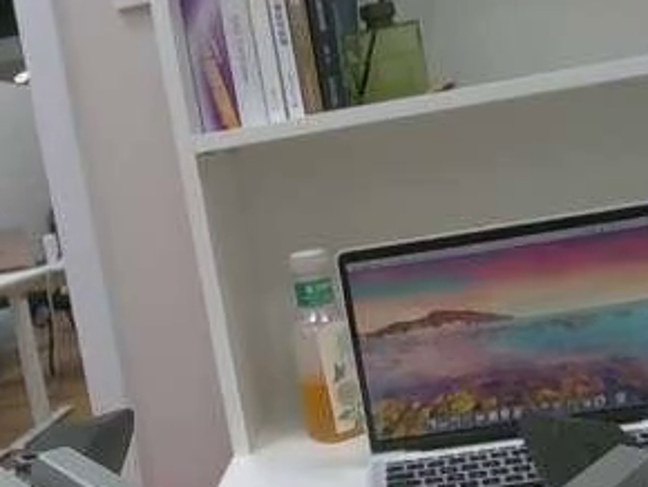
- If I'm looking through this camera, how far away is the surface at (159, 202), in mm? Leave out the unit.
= 1175
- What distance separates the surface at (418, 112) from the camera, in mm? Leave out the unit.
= 885
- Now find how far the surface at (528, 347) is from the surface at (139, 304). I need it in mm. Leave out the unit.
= 580
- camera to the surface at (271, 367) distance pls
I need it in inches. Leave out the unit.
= 45.4
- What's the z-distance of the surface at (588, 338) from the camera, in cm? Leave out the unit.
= 81.2
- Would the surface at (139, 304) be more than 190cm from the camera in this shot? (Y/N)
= N
